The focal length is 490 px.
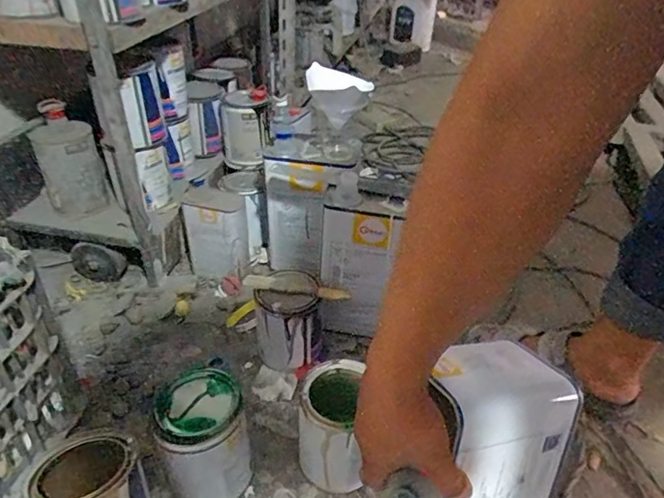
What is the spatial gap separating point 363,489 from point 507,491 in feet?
0.760

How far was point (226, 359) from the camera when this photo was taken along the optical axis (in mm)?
826

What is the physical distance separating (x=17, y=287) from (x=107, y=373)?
292 millimetres

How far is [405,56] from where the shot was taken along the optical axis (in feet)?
7.317

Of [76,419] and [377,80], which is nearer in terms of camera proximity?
[76,419]

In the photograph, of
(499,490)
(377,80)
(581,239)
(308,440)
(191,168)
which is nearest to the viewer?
(499,490)

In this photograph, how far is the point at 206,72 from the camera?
1166 millimetres

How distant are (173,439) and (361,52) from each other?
6.372ft

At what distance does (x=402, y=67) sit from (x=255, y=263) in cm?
145.2

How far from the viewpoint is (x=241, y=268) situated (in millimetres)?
966

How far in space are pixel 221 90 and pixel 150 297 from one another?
0.525 m

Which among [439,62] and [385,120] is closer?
[385,120]

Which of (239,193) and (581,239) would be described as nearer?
(581,239)

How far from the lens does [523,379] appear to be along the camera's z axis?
44.8 cm

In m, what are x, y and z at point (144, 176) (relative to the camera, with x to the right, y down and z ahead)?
(-0.344, -0.134, 0.905)

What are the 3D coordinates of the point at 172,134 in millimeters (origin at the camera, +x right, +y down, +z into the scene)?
(-318, -228, 984)

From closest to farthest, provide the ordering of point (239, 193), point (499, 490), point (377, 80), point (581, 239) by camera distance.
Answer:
1. point (499, 490)
2. point (581, 239)
3. point (239, 193)
4. point (377, 80)

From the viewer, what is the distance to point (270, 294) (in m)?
0.753

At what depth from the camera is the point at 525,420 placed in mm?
428

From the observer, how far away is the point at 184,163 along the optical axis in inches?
41.55

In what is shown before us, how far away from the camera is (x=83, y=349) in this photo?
2.718 ft

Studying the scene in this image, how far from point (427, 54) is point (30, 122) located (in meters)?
1.827

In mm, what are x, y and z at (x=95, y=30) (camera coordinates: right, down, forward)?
(-307, -284, 641)
